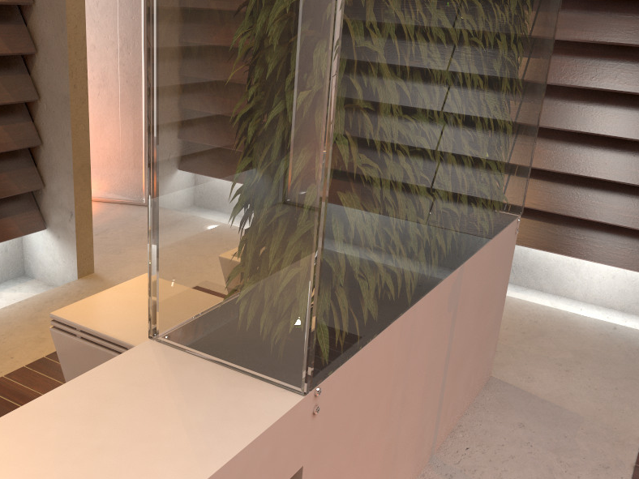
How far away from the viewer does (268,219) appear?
45.9 inches

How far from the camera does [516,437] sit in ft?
7.39

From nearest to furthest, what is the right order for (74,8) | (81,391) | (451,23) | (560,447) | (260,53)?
(260,53)
(81,391)
(451,23)
(560,447)
(74,8)

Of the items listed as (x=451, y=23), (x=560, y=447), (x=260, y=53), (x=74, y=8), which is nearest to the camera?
(x=260, y=53)

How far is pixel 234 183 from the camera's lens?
1.18 meters

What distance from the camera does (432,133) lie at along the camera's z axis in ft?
4.86

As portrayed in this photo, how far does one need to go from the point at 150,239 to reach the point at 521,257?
2.70 meters

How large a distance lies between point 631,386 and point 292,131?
2048mm

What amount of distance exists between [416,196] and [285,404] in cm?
53

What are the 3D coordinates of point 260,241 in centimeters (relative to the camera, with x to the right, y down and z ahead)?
(-10, 0, 118)

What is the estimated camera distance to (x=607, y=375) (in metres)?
2.69

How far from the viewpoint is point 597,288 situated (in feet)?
11.5

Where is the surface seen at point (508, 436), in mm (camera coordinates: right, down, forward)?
(591, 616, 2254)

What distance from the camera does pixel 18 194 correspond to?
9.82ft

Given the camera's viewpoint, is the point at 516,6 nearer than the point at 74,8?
Yes

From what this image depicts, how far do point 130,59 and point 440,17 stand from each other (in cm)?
299

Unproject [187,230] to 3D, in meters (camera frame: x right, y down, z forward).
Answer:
(-0.23, -0.02, 1.26)

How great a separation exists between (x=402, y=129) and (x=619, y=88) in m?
2.12

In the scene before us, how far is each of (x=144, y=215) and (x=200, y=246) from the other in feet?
9.69

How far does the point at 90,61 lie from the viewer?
4034 mm

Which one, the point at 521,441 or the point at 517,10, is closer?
the point at 517,10

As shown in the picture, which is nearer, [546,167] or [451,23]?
[451,23]

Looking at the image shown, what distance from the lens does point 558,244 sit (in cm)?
339
